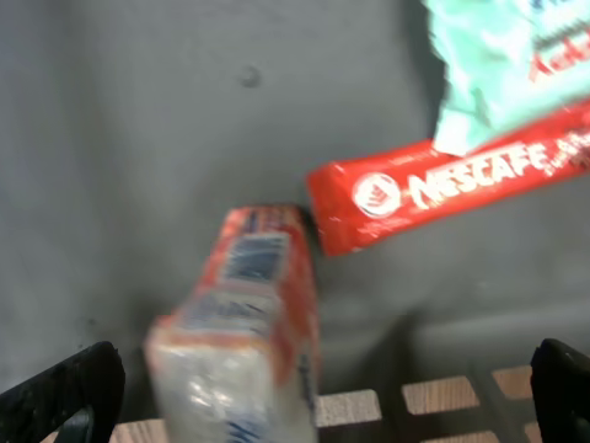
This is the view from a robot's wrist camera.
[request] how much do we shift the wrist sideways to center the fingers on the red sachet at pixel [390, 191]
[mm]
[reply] right 20 mm
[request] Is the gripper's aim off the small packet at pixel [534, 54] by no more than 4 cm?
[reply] no
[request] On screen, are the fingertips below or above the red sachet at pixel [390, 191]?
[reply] below
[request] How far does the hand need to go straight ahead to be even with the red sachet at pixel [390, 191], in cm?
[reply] about 5.2 cm
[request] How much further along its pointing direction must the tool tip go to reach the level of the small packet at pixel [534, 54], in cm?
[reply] about 4.2 cm
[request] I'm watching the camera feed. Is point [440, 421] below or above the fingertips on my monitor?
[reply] below
